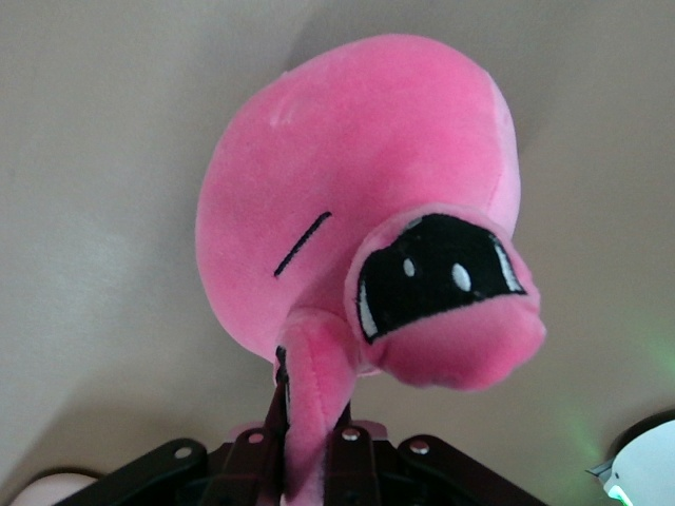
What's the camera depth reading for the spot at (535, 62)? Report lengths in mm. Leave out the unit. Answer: 255
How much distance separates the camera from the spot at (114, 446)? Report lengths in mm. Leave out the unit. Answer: 416
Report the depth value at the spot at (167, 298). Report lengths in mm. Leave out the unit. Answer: 327
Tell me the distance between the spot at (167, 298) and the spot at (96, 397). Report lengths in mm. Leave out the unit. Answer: 143
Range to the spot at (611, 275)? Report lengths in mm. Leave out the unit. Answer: 350
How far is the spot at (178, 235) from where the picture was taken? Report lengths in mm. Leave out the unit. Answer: 299
